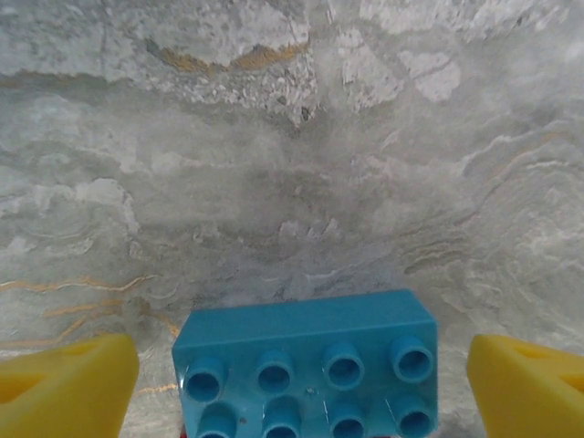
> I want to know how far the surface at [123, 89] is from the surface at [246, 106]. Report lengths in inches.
1.2 inches.
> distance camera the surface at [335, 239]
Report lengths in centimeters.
9.9 centimeters.
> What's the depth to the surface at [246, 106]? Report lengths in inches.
3.6 inches.
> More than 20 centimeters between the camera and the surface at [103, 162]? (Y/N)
N.
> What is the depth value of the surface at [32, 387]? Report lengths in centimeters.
6.4 centimeters.
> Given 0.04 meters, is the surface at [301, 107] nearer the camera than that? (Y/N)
N.
